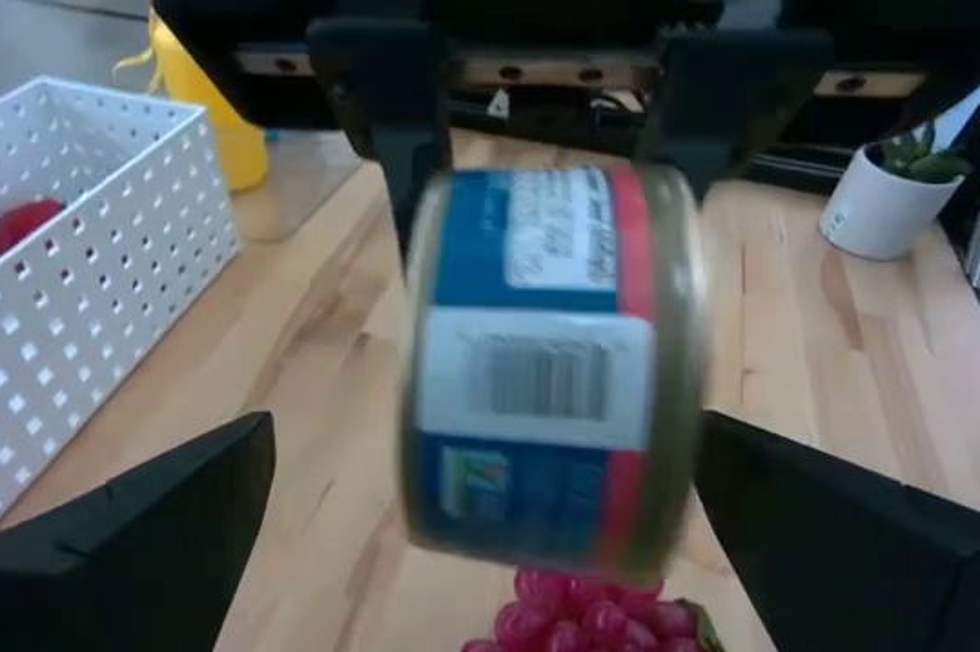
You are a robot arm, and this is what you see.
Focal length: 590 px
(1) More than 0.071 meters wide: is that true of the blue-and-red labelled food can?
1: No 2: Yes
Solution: 1
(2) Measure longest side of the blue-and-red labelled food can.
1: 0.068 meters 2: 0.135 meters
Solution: 1
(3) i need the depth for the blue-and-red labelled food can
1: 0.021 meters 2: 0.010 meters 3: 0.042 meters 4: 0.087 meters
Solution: 4
